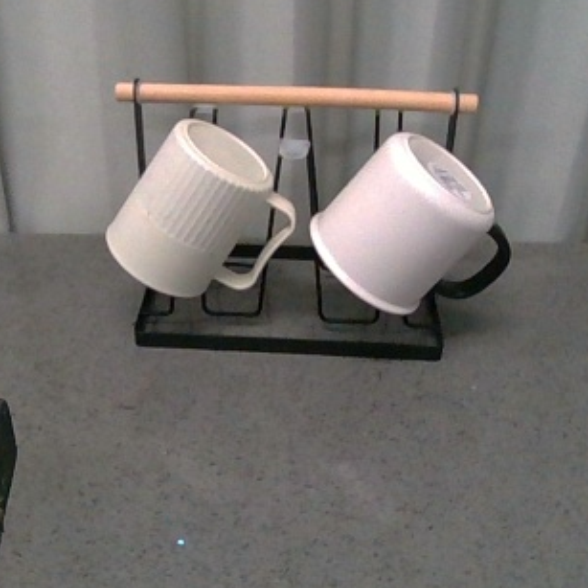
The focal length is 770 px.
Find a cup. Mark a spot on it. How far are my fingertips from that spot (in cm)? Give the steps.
Where the fingertips would meet: pixel (310, 420), depth: about 10.0 cm
Cup: pixel (203, 186), depth: about 47.7 cm
Ahead = object depth - fingertip depth = 47.7 - 10.0 = 37.7 cm
Right of the fingertips: about -3.7 cm
Down from the fingertips: about -6.1 cm
Total distance = sqrt(ahead^2 + right^2 + down^2) = sqrt(37.7^2 + (-3.7)^2 + (-6.1)^2) = 38.4 cm
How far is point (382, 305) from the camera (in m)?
0.497
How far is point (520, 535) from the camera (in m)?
0.420
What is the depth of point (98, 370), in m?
0.541
